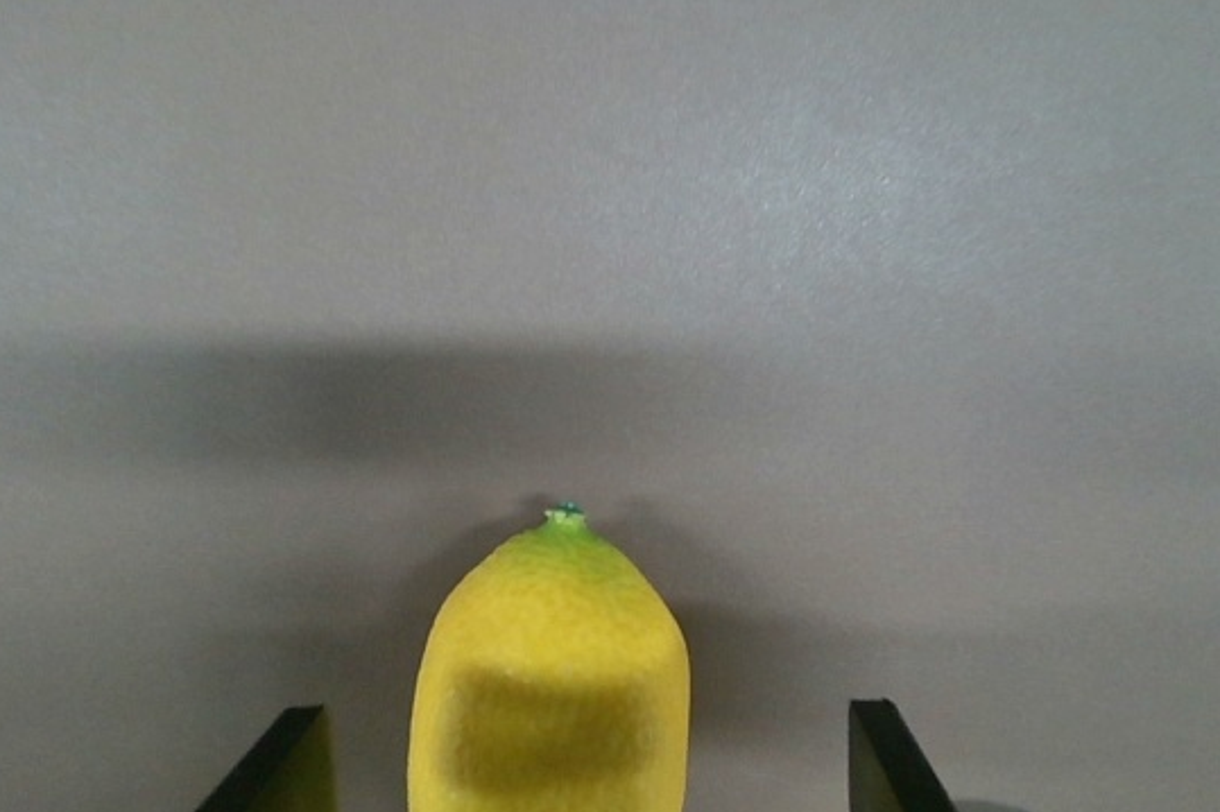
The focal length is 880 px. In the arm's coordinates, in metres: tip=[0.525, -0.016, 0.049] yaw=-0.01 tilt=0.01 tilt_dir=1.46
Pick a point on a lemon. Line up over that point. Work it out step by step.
Lemon: at (548, 733)
Where the gripper would land: (593, 706)
Offset right in the image ≈ -0.008 m
Offset up in the image ≈ -0.004 m
Image right, in the arm's axes = (cos(yaw), sin(yaw)) = (cos(-0.01), sin(-0.01)) = (1.000, -0.010)
Image up, in the arm's axes = (-sin(yaw), cos(yaw)) = (0.010, 1.000)
Move = offset right × image right + offset up × image up = -0.008 × (1.000, -0.010) + (-0.004) × (0.010, 1.000) = (-0.008, -0.004) m
Target = tip + move = (0.525, -0.016) + (-0.008, -0.004) = (0.517, -0.020) m
Distance to move = √((-0.008)² + (-0.004)²) = 0.009 m
Lined up to begin with (within 0.02 m)? 0.009 < 0.02, so yes
